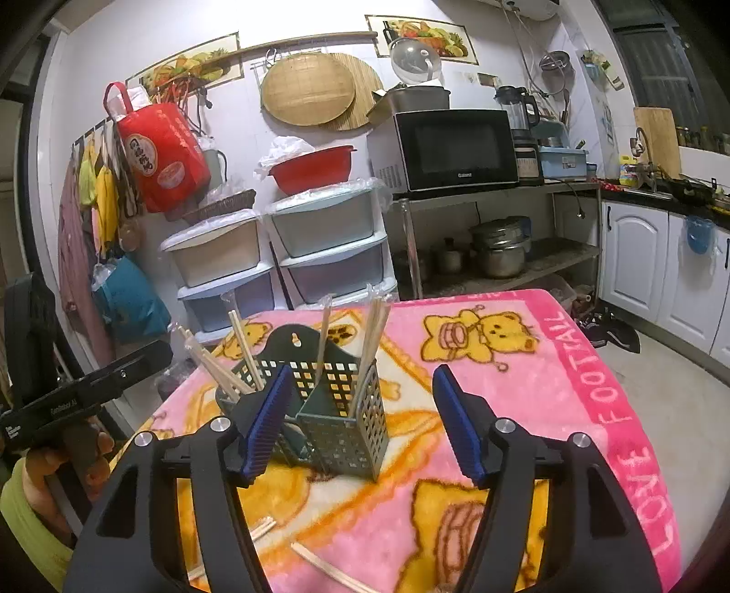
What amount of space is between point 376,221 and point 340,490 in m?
0.753

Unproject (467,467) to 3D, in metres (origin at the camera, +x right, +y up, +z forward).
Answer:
(0.033, -0.052, 0.071)

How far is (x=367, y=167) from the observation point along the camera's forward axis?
1.083 metres

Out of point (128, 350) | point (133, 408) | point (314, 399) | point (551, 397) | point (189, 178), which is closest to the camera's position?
point (314, 399)

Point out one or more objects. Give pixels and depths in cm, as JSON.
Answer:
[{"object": "microwave", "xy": [452, 151], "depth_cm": 75.1}]

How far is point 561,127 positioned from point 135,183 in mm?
2087

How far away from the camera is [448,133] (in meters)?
0.729

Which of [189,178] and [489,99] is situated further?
[489,99]

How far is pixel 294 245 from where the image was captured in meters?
0.808

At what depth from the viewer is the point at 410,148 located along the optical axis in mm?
750

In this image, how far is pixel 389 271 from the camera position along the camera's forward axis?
0.932m

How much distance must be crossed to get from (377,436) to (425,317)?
346mm

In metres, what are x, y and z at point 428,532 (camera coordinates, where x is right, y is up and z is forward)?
(0.062, -0.217, 0.189)

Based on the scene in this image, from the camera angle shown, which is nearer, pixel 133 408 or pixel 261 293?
pixel 261 293

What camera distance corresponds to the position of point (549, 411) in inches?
10.86

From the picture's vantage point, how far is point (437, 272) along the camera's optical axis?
46.08 inches

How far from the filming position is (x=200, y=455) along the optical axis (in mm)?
62

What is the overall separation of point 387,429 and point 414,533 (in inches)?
5.82
